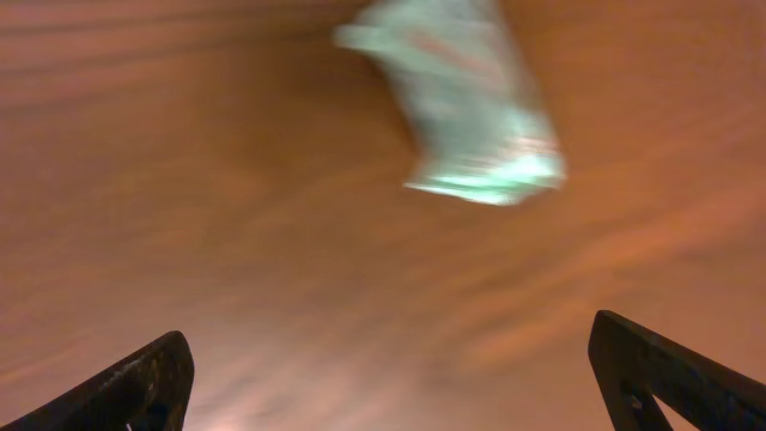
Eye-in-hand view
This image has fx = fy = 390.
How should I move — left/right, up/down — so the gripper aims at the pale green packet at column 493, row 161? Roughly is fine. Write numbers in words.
Right: fifty-three millimetres, up: eighteen millimetres
